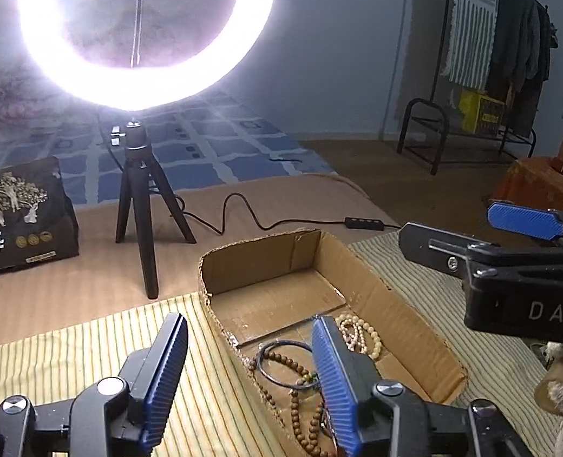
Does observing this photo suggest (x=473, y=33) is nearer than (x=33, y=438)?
No

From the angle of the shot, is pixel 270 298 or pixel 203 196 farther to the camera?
pixel 203 196

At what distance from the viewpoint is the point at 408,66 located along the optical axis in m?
1.98

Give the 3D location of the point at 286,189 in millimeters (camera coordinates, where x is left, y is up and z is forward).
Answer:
(-10, 77, 647)

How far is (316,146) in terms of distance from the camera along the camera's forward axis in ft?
6.28

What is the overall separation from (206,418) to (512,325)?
0.26m

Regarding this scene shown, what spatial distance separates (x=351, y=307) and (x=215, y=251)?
174mm

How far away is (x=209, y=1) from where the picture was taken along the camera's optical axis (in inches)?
10.11

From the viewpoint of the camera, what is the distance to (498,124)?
1.94m

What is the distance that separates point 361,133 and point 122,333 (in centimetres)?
209.8

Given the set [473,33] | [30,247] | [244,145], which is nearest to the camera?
[30,247]

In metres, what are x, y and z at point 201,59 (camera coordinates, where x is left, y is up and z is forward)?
(0.072, 0.162, 0.284)

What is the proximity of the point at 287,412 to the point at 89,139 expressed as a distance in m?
0.90

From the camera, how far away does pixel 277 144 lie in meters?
0.91

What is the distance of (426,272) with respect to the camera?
0.47 m

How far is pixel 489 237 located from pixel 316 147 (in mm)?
1082

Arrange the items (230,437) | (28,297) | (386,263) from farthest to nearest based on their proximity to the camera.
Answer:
1. (386,263)
2. (28,297)
3. (230,437)

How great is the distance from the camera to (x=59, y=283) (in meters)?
0.36

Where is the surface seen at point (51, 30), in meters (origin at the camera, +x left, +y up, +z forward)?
(0.218, 0.199, 0.226)

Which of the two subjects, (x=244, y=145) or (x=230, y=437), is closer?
(x=230, y=437)

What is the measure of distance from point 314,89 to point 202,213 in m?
1.55

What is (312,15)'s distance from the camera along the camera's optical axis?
61.47 inches

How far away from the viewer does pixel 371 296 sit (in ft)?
1.19
